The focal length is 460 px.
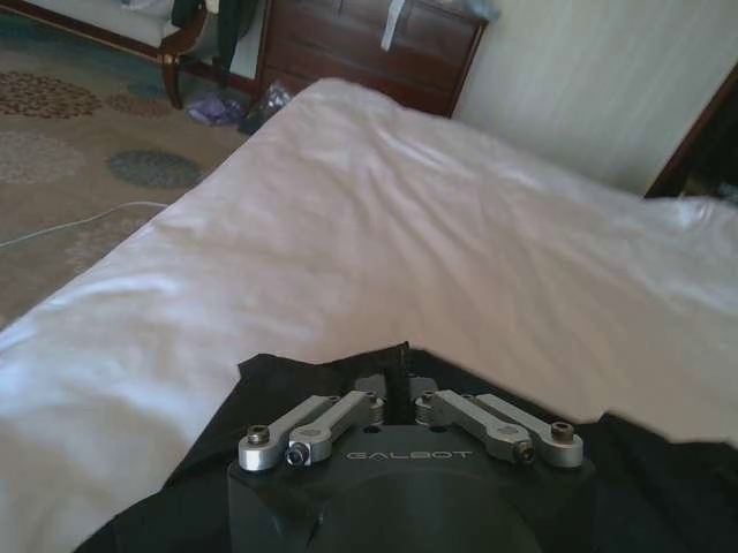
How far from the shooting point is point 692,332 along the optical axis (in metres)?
0.683

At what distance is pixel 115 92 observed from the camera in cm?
242.8

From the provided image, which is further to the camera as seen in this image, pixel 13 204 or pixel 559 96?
pixel 559 96

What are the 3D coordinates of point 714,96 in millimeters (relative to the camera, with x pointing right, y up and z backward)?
(2177, 1187, -2860)

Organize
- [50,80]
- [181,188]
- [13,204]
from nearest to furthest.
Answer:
[13,204] → [181,188] → [50,80]

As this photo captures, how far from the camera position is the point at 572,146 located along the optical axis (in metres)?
3.149

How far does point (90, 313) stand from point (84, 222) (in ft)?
4.289

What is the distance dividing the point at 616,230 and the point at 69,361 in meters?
1.000

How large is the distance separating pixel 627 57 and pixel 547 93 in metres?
0.503

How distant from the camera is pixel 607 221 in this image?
3.315 feet

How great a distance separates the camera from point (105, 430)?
0.292 metres

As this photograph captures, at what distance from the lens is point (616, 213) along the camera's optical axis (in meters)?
1.104

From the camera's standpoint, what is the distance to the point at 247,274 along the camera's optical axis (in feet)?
1.486

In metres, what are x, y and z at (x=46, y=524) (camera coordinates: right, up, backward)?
(-0.173, -0.129, -0.240)

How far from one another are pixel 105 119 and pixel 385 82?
1467 millimetres

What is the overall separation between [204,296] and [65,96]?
95.37 inches

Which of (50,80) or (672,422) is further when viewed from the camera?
(50,80)

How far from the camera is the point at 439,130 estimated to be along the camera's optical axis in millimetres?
1192

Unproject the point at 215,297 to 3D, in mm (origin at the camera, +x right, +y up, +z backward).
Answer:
(-142, -14, -412)

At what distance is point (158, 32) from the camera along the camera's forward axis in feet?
7.600

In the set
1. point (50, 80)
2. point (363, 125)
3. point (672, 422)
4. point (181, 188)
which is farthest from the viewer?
point (50, 80)

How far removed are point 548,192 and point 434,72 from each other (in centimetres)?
177.1
